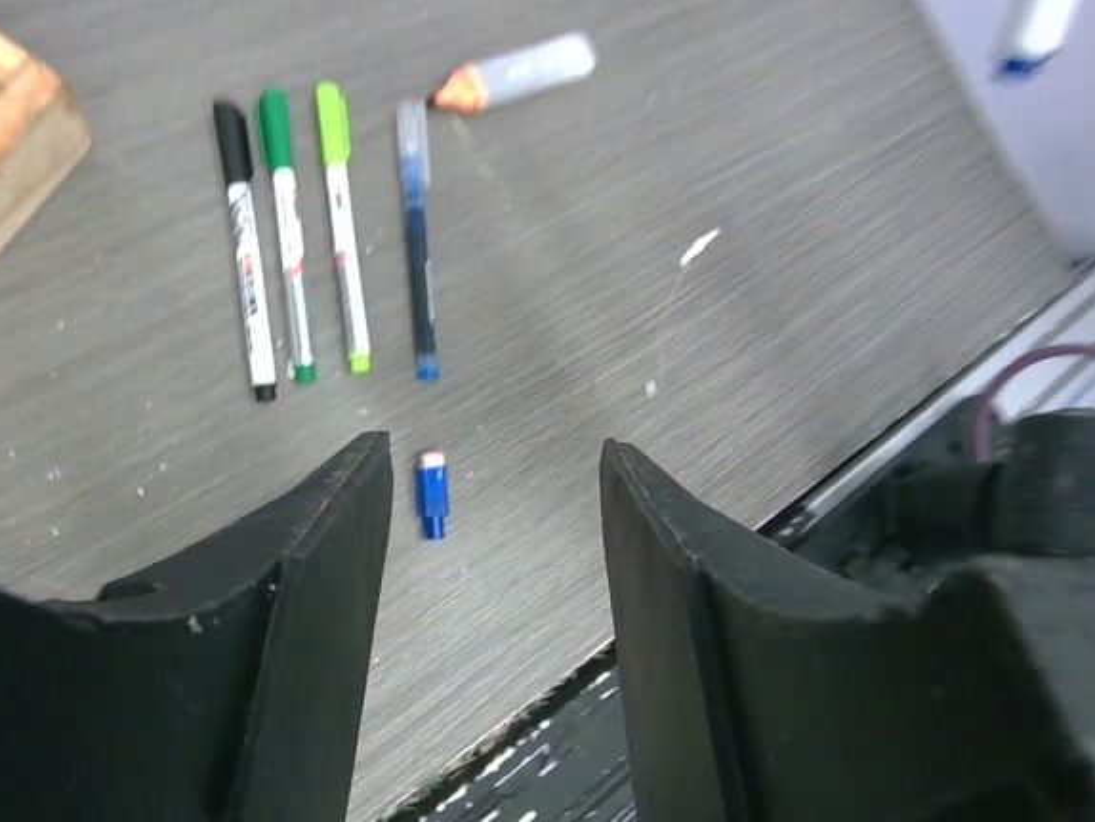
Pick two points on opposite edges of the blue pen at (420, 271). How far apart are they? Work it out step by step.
True size ~ 14.3 cm
Edges: (410, 101), (427, 379)
Apparent size = sqrt((427 - 410)**2 + (379 - 101)**2) = 279 px
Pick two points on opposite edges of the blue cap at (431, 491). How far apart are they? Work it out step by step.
True size ~ 3.9 cm
Edges: (428, 453), (435, 538)
Apparent size = sqrt((435 - 428)**2 + (538 - 453)**2) = 85 px
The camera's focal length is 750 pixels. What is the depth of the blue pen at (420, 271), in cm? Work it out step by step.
Distance from the camera = focal length * true size / apparent size = 750 * 14.3 / 279 = 38.4 cm
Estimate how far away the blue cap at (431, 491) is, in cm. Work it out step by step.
Distance from the camera = focal length * true size / apparent size = 750 * 3.9 / 85 = 34.4 cm
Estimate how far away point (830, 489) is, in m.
0.43
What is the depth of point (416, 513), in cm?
34.9
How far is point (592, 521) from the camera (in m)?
0.38
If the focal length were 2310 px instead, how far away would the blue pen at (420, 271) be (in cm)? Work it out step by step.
Distance from the camera = focal length * true size / apparent size = 2310 * 14.3 / 279 = 118.4 cm
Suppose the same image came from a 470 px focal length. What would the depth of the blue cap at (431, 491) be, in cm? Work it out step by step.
Distance from the camera = focal length * true size / apparent size = 470 * 3.9 / 85 = 21.6 cm
